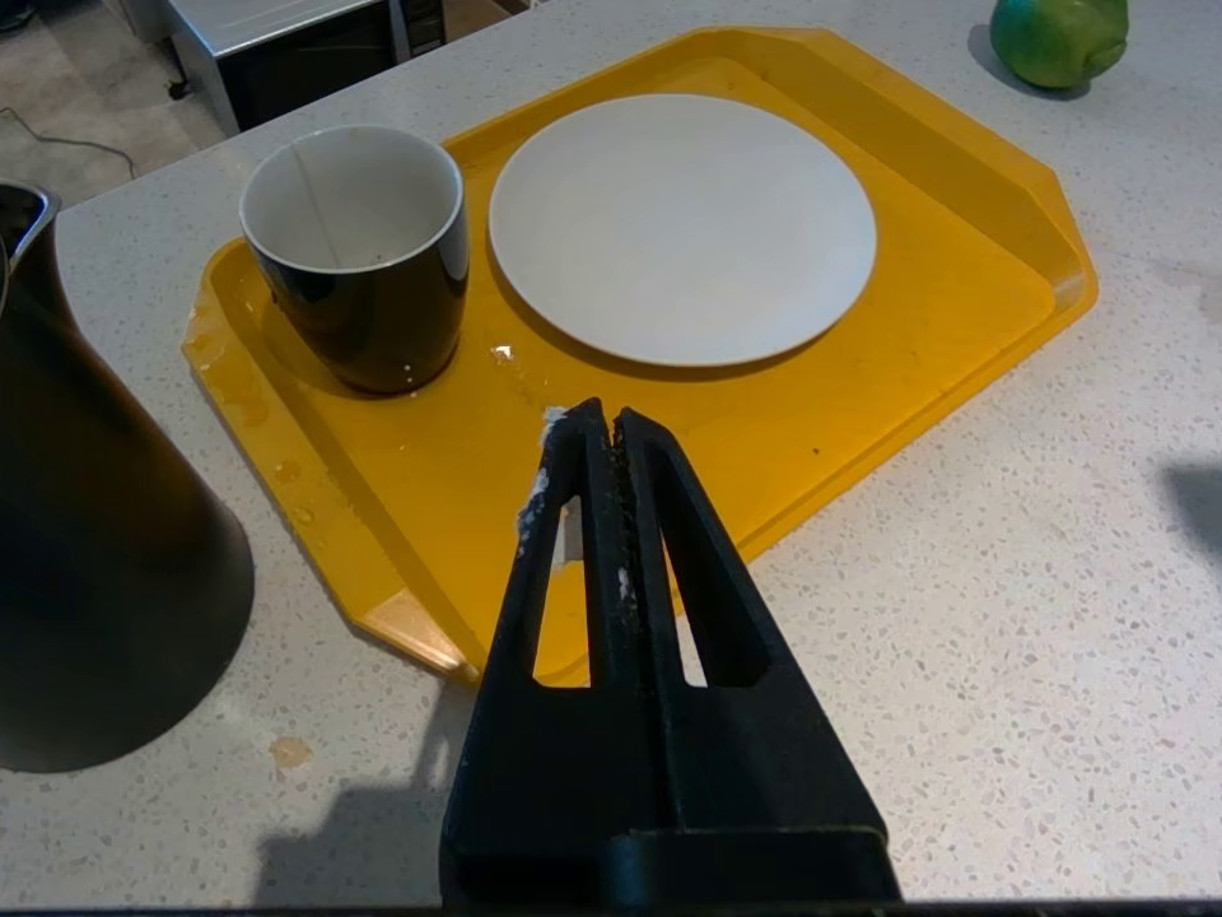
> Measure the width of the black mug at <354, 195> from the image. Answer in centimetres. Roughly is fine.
It measures about 8cm.
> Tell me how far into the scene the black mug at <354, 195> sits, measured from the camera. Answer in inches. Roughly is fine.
15in, roughly.
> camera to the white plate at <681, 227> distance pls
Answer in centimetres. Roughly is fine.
45cm from the camera.
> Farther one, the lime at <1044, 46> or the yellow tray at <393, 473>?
The lime.
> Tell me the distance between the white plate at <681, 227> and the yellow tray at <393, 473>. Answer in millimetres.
It comes to 211mm.
